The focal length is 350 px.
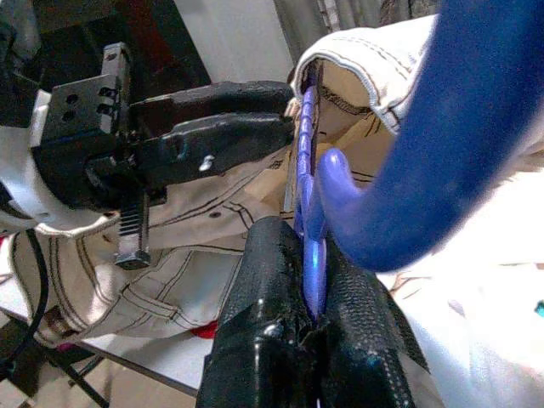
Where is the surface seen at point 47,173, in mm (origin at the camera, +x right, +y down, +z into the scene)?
(-94, -11, 145)

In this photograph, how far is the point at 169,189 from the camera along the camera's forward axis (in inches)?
8.17

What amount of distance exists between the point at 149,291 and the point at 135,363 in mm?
80

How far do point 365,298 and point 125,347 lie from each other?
1.088 feet

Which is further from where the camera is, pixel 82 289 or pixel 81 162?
pixel 82 289

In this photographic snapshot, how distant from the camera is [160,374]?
0.280m

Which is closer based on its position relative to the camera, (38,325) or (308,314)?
(308,314)

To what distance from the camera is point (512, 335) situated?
0.155 m

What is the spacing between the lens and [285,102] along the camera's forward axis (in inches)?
6.73

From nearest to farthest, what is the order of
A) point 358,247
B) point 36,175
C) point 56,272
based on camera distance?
point 358,247
point 36,175
point 56,272

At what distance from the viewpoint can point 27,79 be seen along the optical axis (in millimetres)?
136

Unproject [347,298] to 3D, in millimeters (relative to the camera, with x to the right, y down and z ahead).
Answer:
(14, 18, 62)

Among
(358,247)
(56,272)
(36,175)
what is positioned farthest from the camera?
(56,272)

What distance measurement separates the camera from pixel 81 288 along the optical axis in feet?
0.849

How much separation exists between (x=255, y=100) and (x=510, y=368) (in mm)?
167

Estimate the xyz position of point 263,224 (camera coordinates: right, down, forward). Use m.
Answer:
(-0.002, 0.006, 0.083)

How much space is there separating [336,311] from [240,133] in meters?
0.103

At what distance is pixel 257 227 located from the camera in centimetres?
8.3

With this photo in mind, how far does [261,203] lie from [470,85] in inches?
7.68

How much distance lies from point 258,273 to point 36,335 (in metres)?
0.280

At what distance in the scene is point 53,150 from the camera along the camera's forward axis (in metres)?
0.140

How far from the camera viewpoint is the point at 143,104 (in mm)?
173

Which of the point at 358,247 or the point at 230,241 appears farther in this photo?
the point at 230,241
